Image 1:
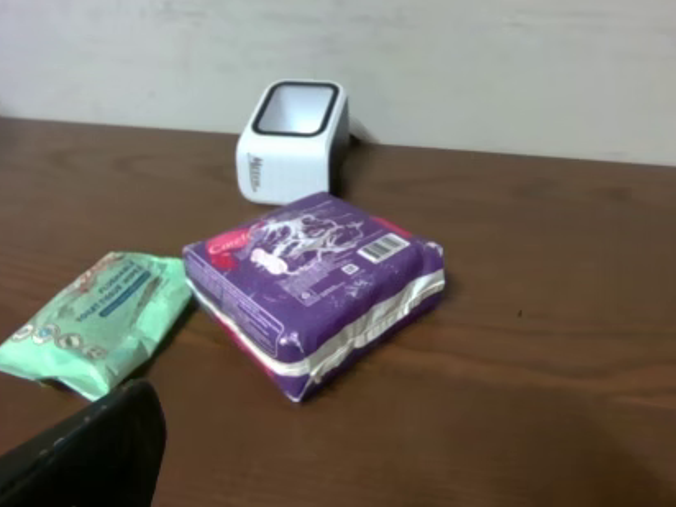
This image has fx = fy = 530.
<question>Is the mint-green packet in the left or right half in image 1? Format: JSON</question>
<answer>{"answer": "left"}</answer>
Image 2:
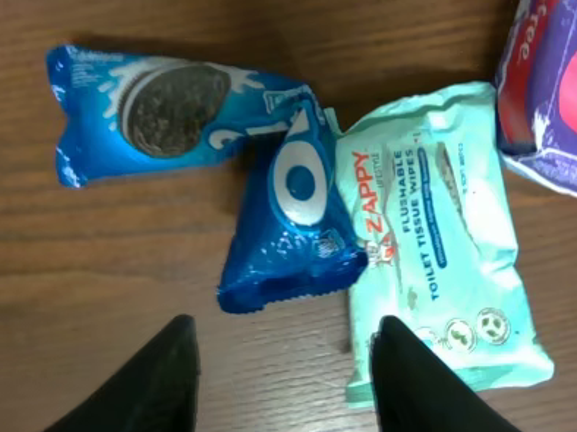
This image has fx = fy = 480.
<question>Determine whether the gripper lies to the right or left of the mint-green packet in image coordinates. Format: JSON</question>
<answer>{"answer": "left"}</answer>
